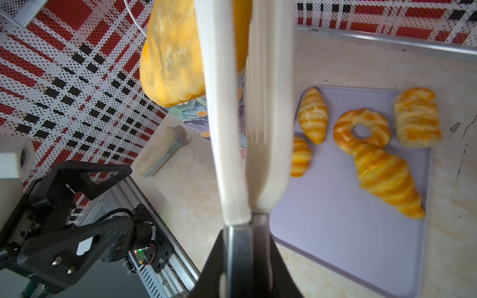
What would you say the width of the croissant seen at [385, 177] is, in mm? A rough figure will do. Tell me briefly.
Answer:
roughly 74 millimeters
